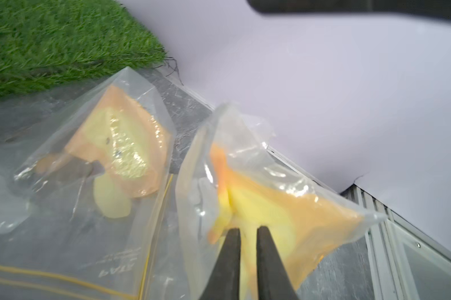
In the wrist camera view, aligning the jaws with the ziploc bag at [33, 250] takes a move of 16 cm left and 5 cm down.
For a straight-on approach to the yellow zip strip at [31, 286], shift the end effector 15 cm left and 6 cm down.
In this image, the depth of the ziploc bag at [33, 250] is roughly 14 cm.
The along-axis distance from the fingertips to the yellow zip strip at [31, 286] works out to 1 cm.
